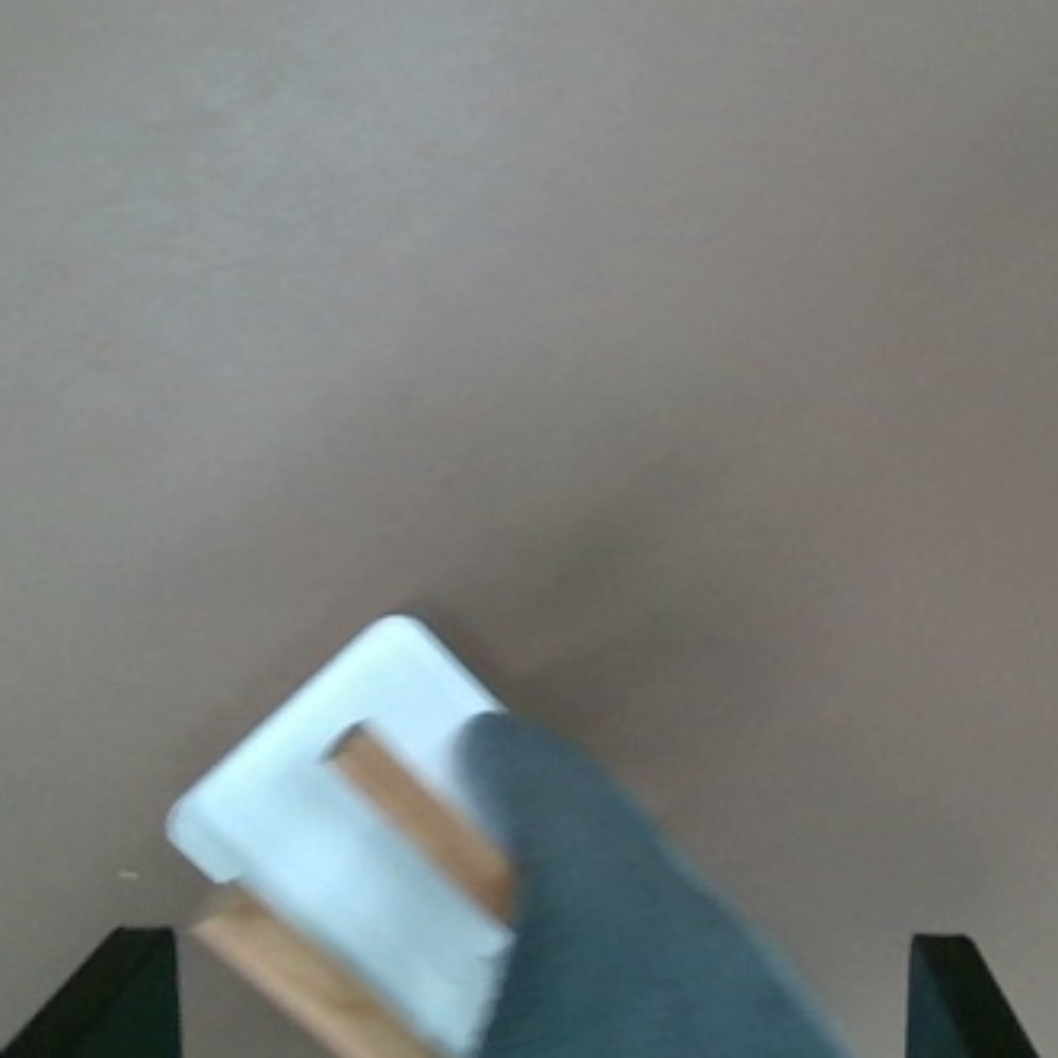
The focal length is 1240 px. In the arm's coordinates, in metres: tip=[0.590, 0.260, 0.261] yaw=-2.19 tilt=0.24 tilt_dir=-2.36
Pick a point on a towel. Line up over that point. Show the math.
Towel: at (651, 1046)
Where the gripper would land: (416, 576)
Gap right in the picture ≈ 0.051 m
Gap up in the picture ≈ -0.112 m
Picture right, in the arm's axes = (cos(yaw), sin(yaw)) = (cos(-2.19), sin(-2.19)) = (-0.580, -0.814)
Picture up, in the arm's axes = (-sin(yaw), cos(yaw)) = (0.814, -0.580)
Move = gap right * picture right + gap up * picture up = 0.051 * (-0.580, -0.814) + (-0.112) * (0.814, -0.580) = (-0.121, 0.023) m
Goal = tip + move = (0.590, 0.260) + (-0.121, 0.023) = (0.469, 0.283) m
Distance to move = sqrt((-0.121)^2 + 0.023^2) = 0.123 m
Lined up to begin with (within 0.02 m)? 0.123 >= 0.02, so no
